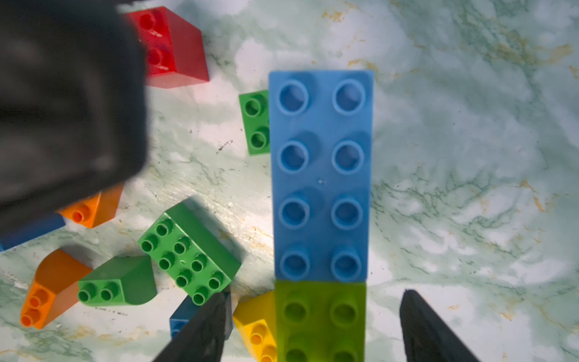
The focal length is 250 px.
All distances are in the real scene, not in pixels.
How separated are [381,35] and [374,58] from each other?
0.014 metres

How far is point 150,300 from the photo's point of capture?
21.7 cm

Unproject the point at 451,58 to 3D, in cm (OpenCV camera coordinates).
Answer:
(10.3, -7.3, 14.9)

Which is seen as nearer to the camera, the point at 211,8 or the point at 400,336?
the point at 211,8

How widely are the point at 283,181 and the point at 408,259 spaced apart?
0.145 m

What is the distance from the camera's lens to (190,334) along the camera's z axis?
0.240 feet

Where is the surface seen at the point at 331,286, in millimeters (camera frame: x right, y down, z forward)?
(14, 32, 84)

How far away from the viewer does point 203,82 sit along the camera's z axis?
0.170 meters

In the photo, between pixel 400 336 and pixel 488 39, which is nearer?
pixel 488 39

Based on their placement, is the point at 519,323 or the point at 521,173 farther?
the point at 519,323

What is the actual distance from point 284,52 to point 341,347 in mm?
152

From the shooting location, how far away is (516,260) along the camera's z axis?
6.73 inches

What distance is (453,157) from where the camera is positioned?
162 mm

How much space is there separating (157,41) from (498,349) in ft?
0.981

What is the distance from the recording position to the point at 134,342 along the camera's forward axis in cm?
22.8

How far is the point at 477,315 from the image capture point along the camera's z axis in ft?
0.602

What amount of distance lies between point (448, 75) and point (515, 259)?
13.0 cm

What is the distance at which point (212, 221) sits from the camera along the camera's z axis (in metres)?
0.195

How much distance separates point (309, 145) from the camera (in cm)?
7.6

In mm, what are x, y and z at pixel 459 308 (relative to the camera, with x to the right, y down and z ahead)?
(126, 88, 184)

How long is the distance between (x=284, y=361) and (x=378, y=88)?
146 mm
